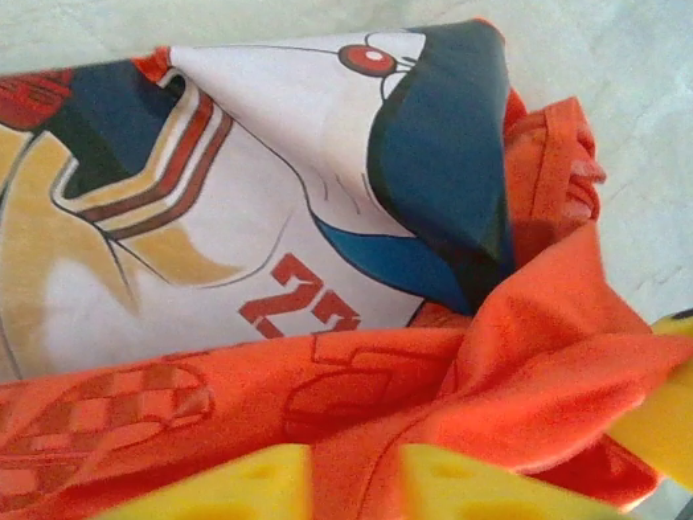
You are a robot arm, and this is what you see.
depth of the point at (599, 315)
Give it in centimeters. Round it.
13cm
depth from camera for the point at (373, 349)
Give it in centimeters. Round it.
13cm
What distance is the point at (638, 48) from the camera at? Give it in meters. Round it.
0.33m
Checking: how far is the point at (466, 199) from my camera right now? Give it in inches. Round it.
6in
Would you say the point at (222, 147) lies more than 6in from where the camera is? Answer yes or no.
yes
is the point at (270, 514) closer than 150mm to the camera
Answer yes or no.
yes
